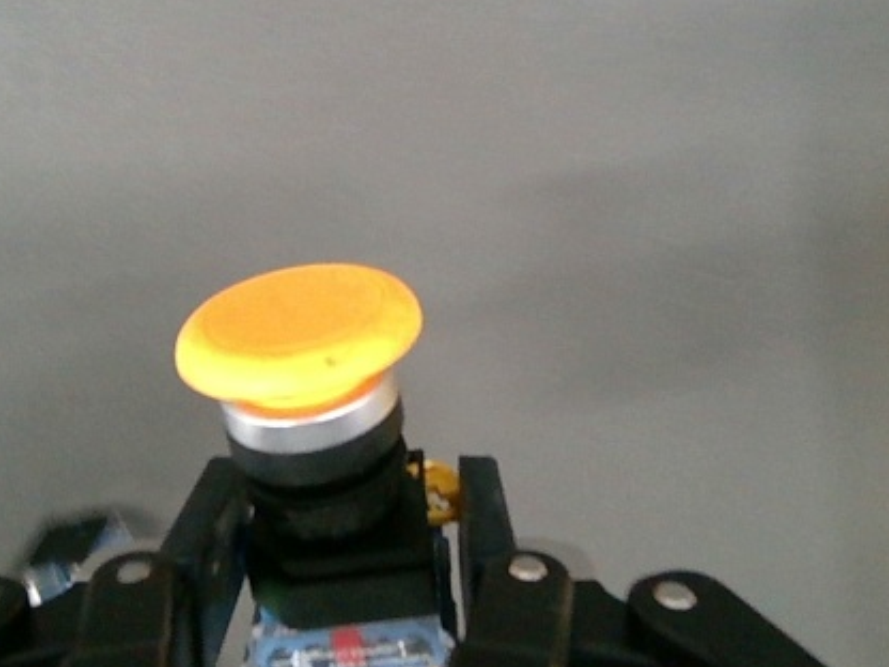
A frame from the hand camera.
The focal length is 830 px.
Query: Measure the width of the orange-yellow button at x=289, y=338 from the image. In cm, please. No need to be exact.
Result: 4 centimetres, roughly.
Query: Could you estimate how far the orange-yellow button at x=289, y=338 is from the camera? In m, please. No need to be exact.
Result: Roughly 0.13 metres from the viewpoint.
